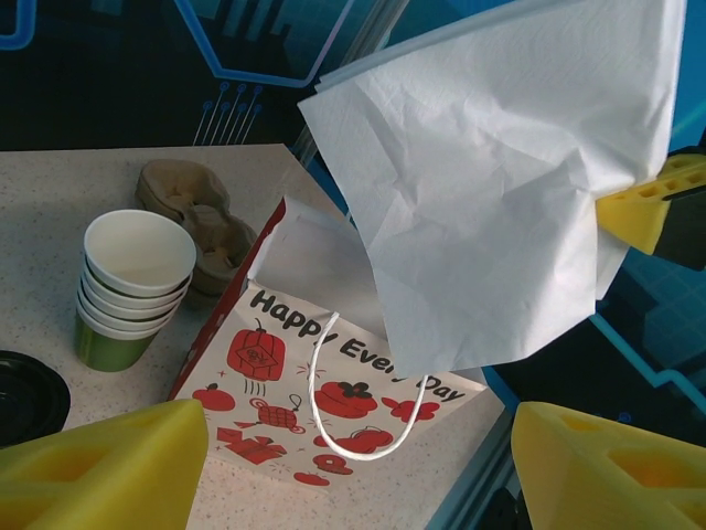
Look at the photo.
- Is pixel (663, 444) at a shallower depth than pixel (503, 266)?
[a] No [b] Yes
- [b]
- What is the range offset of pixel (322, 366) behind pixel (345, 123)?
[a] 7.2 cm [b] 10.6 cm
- [a]
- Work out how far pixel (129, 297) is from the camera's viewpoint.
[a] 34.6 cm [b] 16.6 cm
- [a]
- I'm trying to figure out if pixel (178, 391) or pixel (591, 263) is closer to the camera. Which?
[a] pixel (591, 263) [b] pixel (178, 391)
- [a]
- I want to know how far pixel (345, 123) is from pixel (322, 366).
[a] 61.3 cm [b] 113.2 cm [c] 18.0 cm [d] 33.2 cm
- [c]
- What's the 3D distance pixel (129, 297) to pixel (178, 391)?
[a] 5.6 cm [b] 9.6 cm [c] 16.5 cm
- [b]
